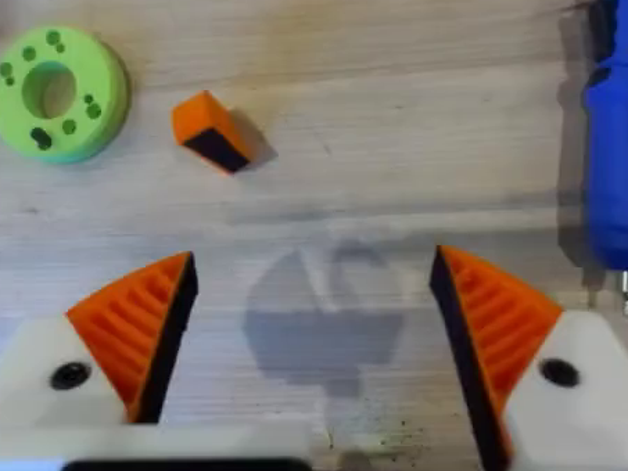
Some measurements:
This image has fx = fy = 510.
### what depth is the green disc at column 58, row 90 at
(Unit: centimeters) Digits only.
33.9

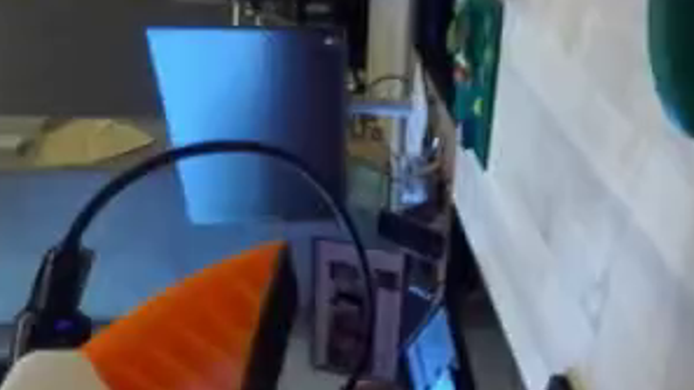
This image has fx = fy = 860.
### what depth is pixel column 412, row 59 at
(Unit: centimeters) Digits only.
204.6

